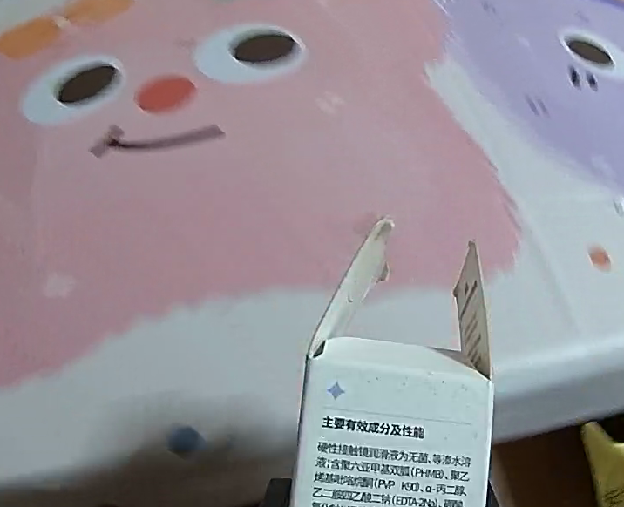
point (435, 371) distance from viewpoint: 9.6 cm
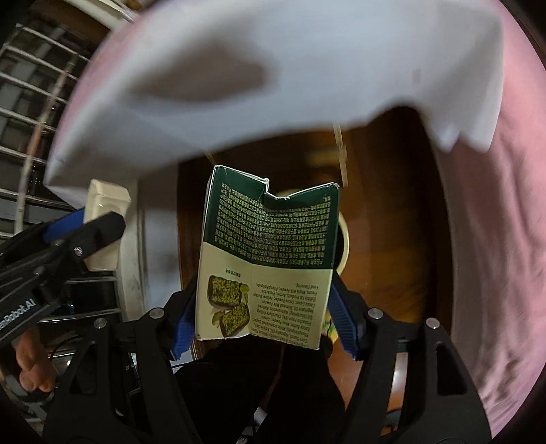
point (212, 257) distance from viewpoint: 8.9 cm
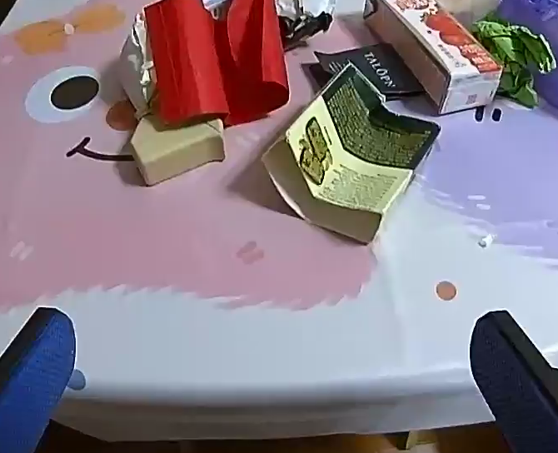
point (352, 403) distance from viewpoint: 28.9 cm
